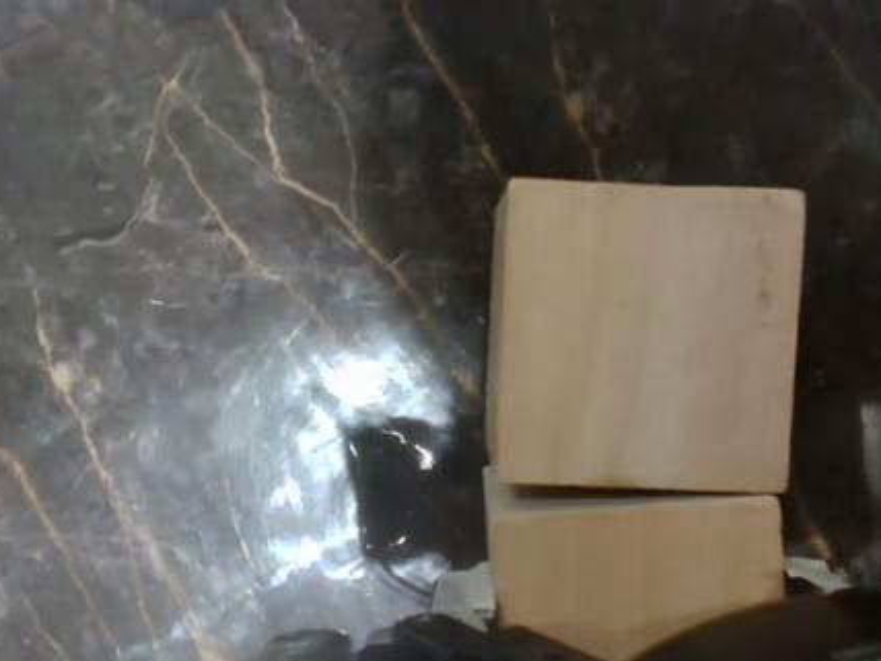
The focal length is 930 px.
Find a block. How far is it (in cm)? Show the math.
Pixel: (647, 270)
Opposite edges: (638, 486), (650, 186)
Apparent size = √((650 − 638)² + (486 − 186)²) = 300 px
Physical size ≈ 5.9 cm
Distance = focal length × physical size / apparent size = 930 × 5.9 / 300 = 18.3 cm
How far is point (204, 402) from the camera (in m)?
0.240
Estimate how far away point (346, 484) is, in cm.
24.2
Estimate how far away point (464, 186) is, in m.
0.238
